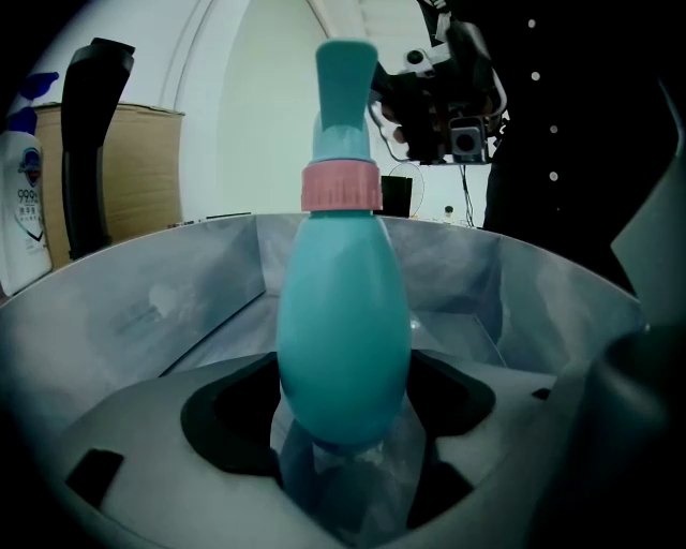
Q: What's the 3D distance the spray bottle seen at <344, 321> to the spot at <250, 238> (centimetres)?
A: 23.1 cm
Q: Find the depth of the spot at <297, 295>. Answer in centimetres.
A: 6.0 cm
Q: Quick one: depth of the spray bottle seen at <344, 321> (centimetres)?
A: 5.5 cm
